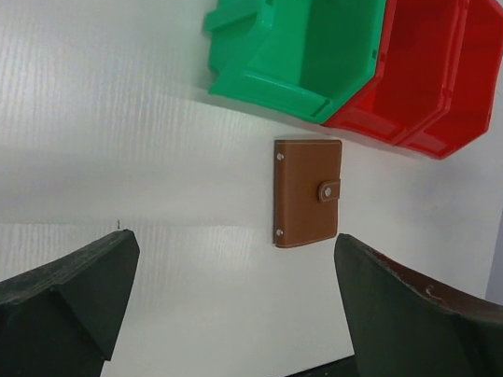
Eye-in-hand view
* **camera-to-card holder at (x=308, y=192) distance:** 359 millimetres
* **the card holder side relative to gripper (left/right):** right
